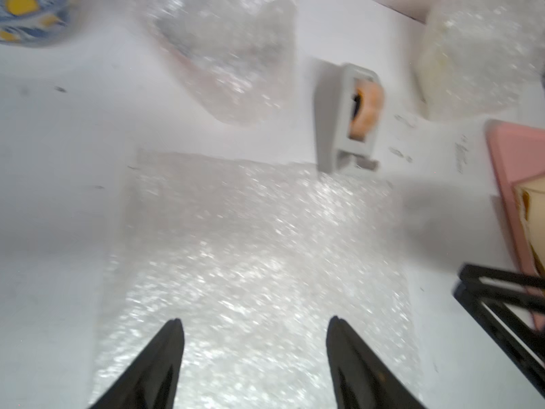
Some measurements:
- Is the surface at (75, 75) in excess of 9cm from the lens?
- Yep
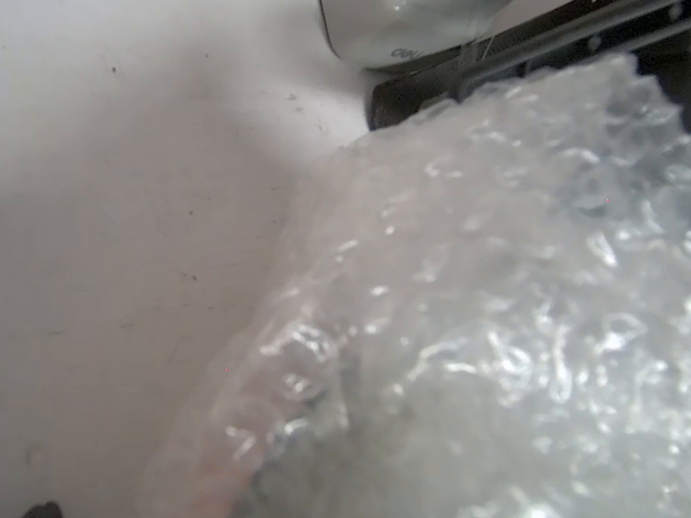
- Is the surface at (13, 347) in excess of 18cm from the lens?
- Nope
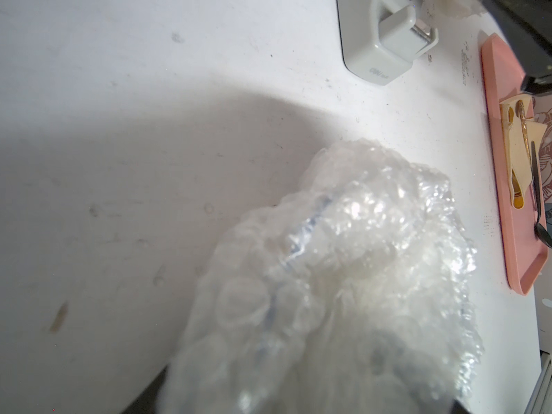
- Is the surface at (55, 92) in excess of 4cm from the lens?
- Yep
